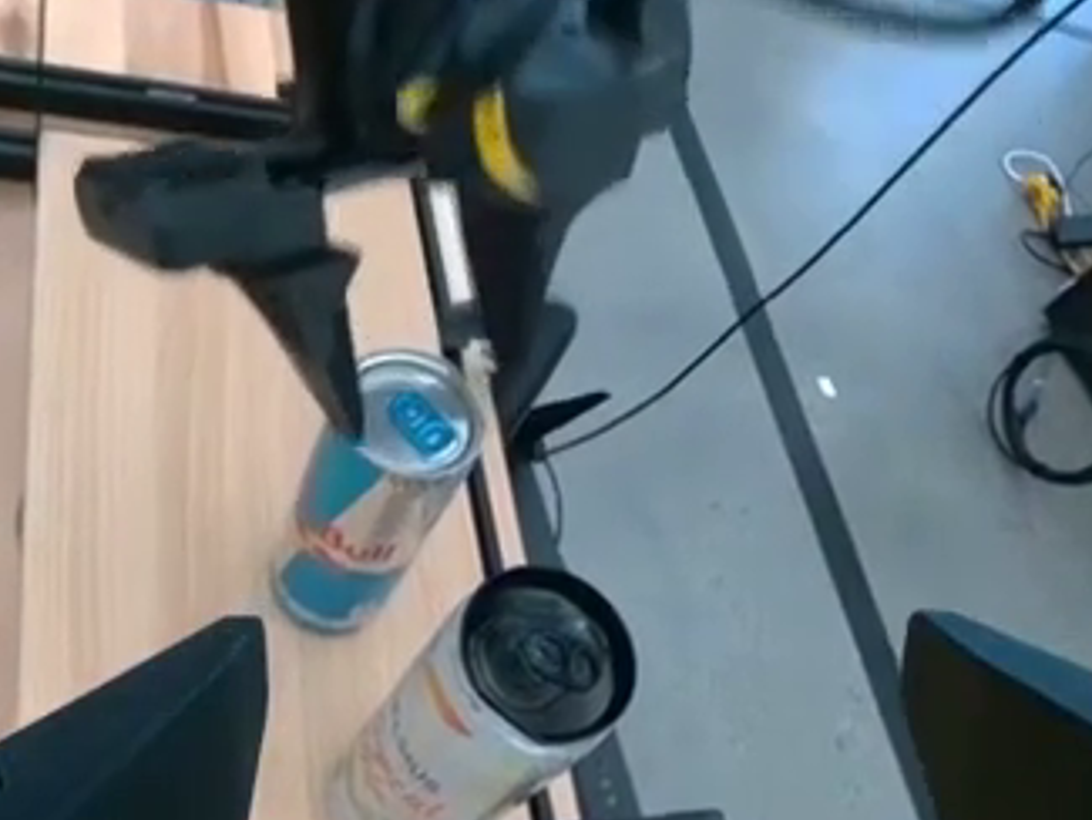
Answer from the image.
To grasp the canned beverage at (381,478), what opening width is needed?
49 mm.
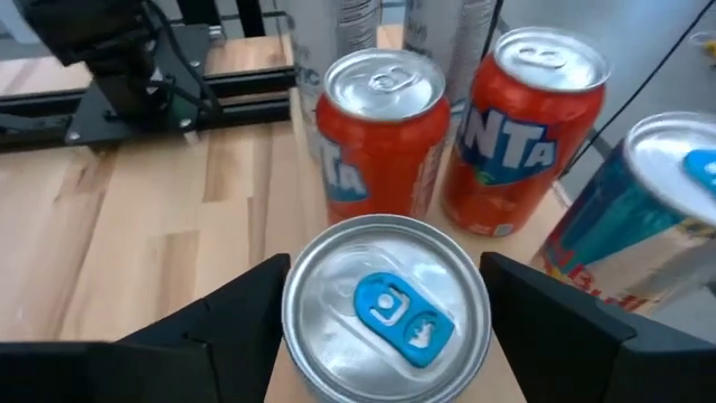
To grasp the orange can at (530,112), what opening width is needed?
62 mm.
